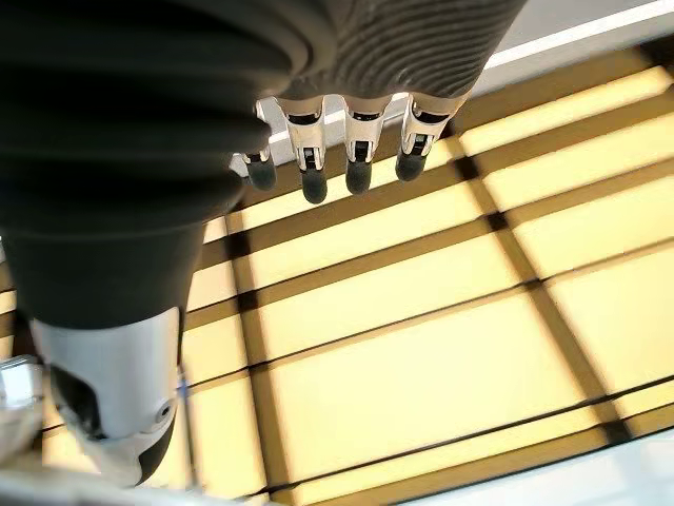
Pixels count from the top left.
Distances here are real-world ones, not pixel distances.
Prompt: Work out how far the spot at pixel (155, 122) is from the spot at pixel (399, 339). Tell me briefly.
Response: I get 84.8 centimeters.

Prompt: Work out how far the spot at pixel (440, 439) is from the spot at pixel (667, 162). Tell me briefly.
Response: I get 92.0 centimeters.

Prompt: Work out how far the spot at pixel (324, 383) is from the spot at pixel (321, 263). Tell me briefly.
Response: I get 33.1 centimeters.

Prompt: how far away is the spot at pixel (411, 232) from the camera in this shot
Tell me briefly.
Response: Looks like 94.4 centimeters.

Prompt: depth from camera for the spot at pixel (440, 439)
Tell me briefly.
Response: 75.0 centimeters.

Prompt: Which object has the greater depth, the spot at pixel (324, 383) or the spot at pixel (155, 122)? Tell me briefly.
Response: The spot at pixel (324, 383).

